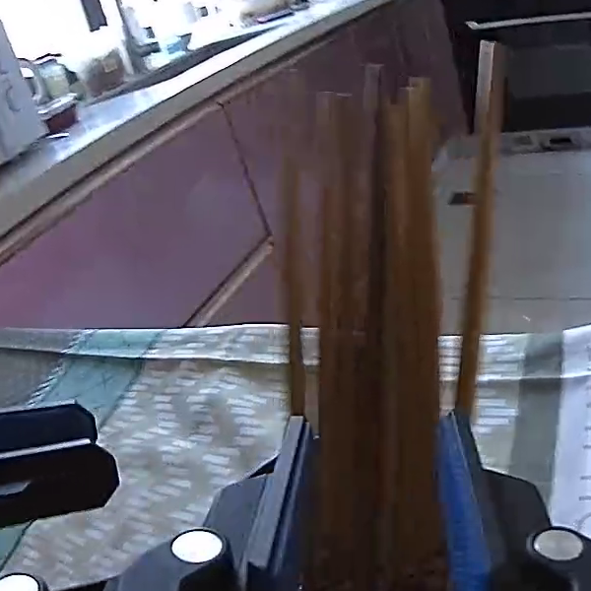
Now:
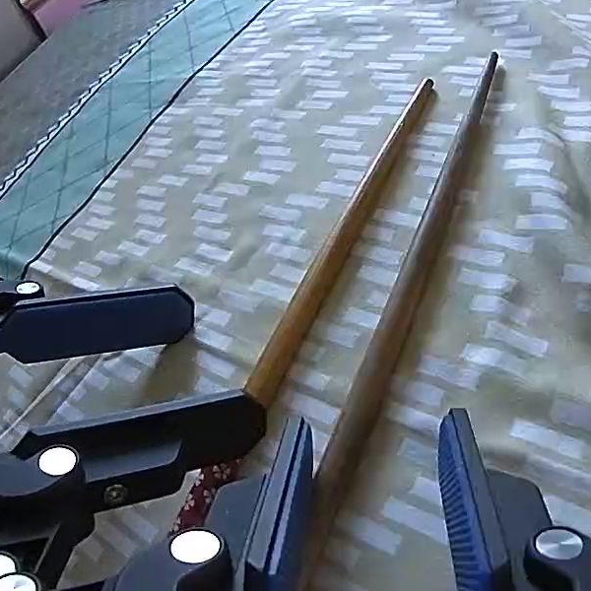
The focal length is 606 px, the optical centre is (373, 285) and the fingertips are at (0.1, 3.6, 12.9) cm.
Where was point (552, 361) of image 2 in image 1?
out of view
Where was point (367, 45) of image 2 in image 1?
[174, 490]
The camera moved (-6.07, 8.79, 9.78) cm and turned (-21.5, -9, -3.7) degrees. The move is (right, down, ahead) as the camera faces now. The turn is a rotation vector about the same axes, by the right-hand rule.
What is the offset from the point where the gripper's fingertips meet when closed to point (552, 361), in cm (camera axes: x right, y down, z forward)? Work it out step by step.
In image 1: out of view, so can't triangulate
Estimated depth ≈ 13.3 cm
Right of the camera ≈ 4.1 cm
Down from the camera ≈ 1.7 cm
Offset = (right, down, depth) - fingertips = (4.1, 1.7, 13.3) - (0.1, 3.6, 12.9) = (4.0, -1.9, 0.4) cm
Would closing now pinch that exact spot? maybe
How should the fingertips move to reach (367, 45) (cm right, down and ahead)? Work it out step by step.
In image 1: (174, 490)
Lens distortion: too large to triangulate
Estimated depth ≈ 24.9 cm
Right of the camera ≈ -0.2 cm
Down from the camera ≈ -10.4 cm
Offset = (right, down, depth) - fingertips = (-0.2, -10.4, 24.9) - (0.1, 3.6, 12.9) = (-0.3, -14.0, 12.0) cm
Would closing now pinch that exact spot? no
